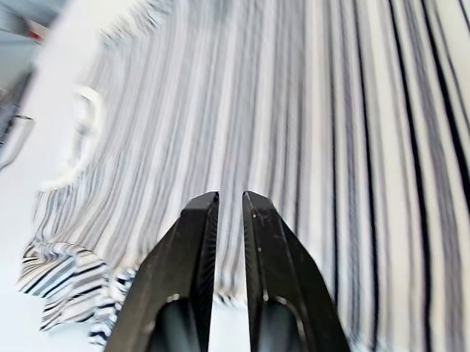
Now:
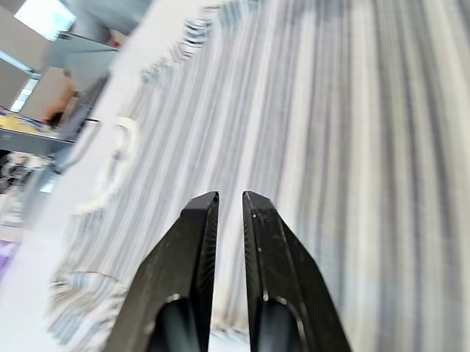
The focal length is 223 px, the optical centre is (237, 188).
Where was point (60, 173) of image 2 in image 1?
out of view
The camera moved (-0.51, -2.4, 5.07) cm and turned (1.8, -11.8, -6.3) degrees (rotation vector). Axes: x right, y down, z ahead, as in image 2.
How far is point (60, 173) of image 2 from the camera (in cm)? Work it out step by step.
In image 1: out of view, so can't triangulate
Depth ≈ 54.8 cm
